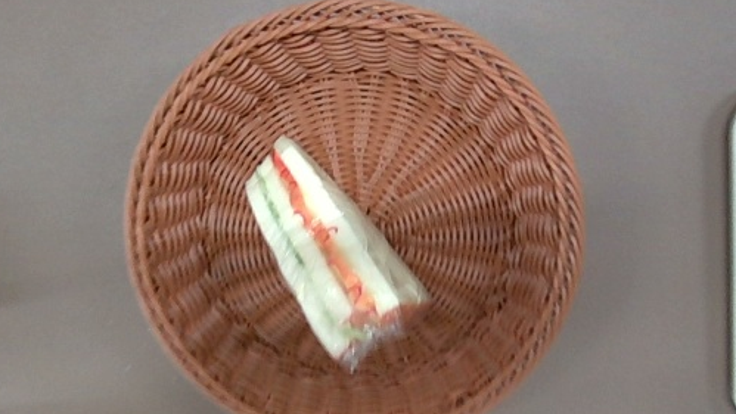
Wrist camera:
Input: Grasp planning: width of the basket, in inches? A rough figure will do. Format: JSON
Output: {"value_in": 11}
